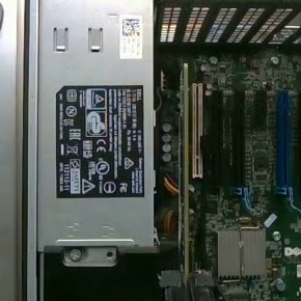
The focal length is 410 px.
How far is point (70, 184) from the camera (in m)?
0.23
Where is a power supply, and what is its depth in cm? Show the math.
Position in the image: (100, 140)
Edges: (37, 116), (152, 116)
Apparent size = 152 - 37 = 115 px
Physical size: about 6.6 cm
Depth = focal length * physical size / apparent size = 410 * 6.6 / 115 = 23.5 cm
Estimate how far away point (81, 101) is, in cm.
23.5
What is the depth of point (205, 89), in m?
0.38
